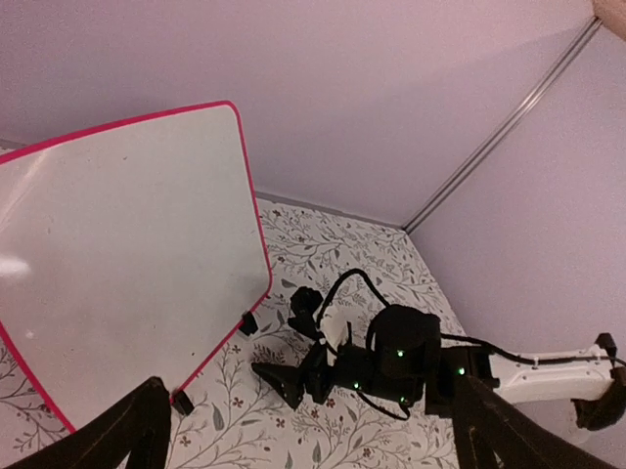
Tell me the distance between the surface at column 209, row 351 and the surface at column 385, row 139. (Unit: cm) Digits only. 58.8
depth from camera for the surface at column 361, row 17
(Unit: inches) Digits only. 19.1
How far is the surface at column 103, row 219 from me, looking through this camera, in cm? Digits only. 23.9
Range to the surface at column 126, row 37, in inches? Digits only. 15.0
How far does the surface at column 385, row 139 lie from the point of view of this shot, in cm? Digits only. 73.4
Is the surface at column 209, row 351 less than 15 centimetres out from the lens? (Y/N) N
